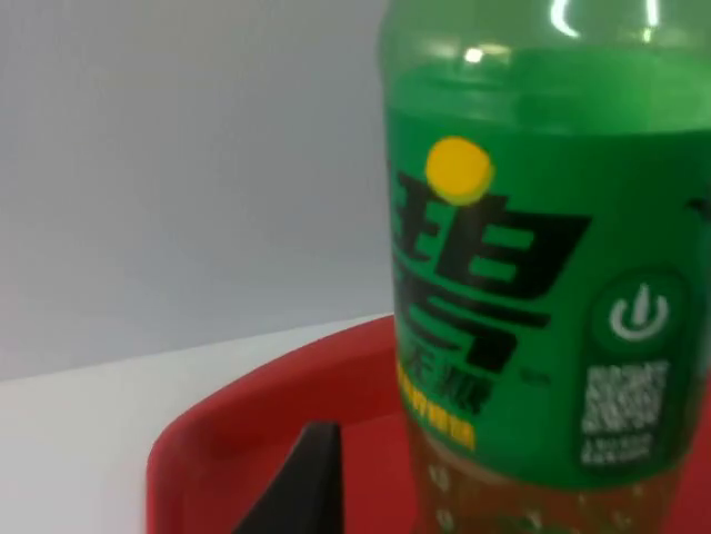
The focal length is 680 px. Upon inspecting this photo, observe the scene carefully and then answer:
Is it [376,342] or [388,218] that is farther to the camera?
[388,218]

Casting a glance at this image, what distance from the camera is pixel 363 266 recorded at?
342 millimetres

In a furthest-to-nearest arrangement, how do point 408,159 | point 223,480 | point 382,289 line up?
point 382,289 > point 223,480 > point 408,159

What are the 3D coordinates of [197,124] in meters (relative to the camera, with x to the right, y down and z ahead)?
(-0.068, -0.065, 0.287)

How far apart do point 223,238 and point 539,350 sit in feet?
0.757

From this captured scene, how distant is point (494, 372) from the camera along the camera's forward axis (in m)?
0.109

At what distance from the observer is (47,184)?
281 mm

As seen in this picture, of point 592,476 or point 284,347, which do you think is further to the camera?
point 284,347

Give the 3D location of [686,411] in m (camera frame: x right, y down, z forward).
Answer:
(0.054, 0.022, 0.114)

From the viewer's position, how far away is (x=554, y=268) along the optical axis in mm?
96

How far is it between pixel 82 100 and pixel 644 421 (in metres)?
0.241

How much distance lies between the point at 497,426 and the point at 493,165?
4.5 centimetres

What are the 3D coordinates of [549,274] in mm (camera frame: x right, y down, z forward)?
(27, -1, 96)

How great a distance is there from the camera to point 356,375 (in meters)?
0.276

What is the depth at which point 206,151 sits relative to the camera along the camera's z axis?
0.961 ft

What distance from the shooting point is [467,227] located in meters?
0.100

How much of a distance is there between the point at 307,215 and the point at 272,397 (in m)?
0.094

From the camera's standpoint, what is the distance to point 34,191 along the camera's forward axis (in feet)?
0.924

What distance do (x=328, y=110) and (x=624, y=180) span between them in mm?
226

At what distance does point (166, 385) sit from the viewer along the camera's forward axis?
31.2 cm

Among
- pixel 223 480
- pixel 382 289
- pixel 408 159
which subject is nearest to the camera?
pixel 408 159

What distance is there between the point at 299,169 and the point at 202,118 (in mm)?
48

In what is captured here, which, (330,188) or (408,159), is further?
(330,188)
